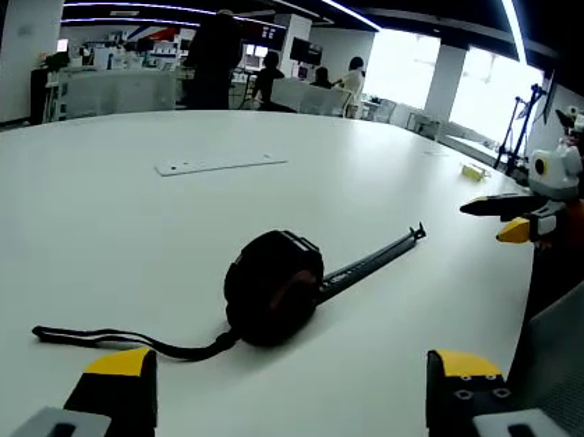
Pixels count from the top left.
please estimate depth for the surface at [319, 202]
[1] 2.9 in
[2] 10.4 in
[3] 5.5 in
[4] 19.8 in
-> [4]
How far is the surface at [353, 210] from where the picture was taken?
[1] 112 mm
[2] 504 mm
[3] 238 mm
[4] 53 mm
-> [2]
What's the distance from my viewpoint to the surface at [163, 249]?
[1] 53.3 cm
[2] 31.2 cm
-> [2]
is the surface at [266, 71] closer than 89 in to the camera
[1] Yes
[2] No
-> [2]
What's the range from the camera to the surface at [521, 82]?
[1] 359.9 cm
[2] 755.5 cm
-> [1]
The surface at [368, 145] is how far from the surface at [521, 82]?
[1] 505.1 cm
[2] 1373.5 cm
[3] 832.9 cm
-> [1]
